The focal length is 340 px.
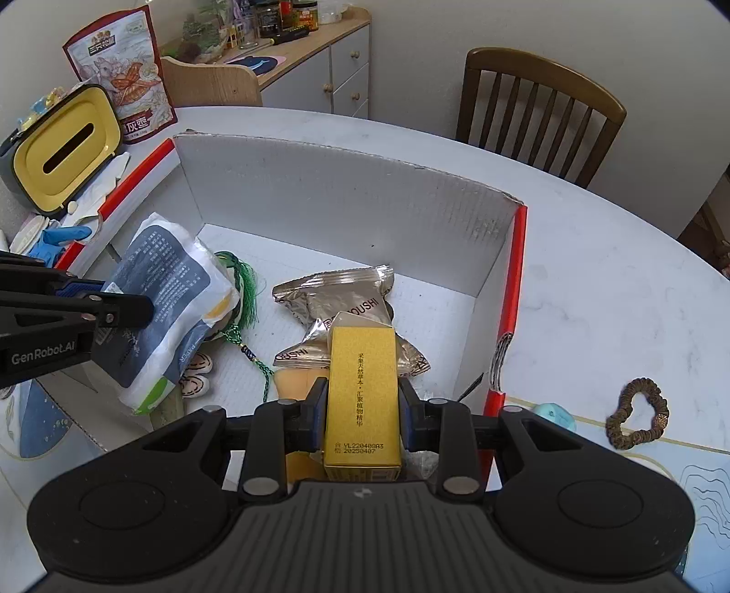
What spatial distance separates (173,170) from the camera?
24.4 cm

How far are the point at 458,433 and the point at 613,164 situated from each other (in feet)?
3.939

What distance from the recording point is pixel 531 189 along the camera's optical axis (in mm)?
354

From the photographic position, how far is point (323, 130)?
0.405 m

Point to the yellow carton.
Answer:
(362, 392)

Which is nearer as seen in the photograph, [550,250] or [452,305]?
[452,305]

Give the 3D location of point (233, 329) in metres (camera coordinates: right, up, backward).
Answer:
(-0.091, -0.018, -0.230)

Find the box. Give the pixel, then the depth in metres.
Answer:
[346, 192], 0.231 metres

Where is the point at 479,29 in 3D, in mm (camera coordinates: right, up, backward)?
(324, 757, -671)

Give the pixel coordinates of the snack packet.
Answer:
(337, 297)

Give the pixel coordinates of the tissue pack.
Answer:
(168, 300)

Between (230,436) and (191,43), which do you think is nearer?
(230,436)

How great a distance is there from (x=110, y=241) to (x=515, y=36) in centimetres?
102.1

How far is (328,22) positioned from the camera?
677 mm

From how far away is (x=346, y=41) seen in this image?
65.5 centimetres

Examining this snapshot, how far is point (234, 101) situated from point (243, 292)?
406mm

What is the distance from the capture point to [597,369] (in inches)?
9.47

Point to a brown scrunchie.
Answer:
(639, 413)

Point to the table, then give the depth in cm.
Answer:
[615,283], 28.8 cm

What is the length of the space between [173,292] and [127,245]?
0.091m

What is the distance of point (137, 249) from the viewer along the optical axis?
167 millimetres

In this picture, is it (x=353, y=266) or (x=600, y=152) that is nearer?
(x=353, y=266)

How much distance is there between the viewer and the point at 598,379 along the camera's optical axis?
0.236 metres
